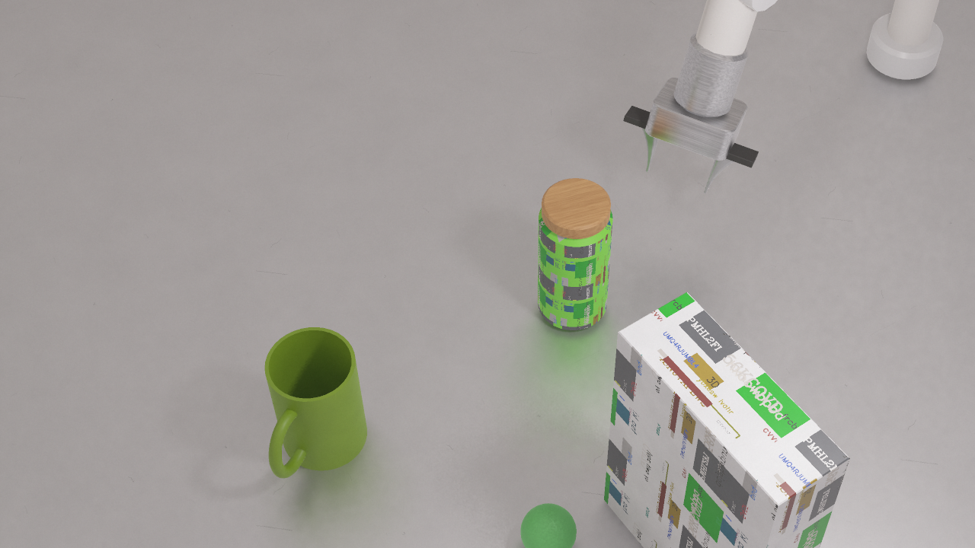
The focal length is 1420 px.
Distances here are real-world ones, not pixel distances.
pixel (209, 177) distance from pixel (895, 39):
68.0 centimetres
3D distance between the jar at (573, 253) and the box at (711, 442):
27.8 centimetres
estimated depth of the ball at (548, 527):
106.2 centimetres
